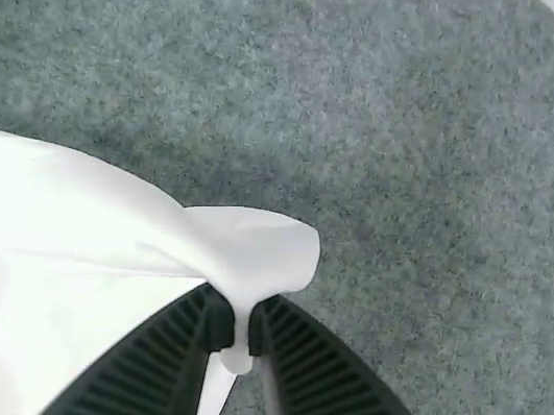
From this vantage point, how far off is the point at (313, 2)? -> 244 mm
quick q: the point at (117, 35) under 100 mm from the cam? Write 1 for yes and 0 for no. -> 0
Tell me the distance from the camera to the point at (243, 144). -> 235 mm
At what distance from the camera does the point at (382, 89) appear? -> 254 mm
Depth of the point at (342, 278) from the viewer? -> 248 mm
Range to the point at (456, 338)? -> 268 mm
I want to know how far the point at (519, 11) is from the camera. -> 276 mm
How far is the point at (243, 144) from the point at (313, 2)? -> 82 mm
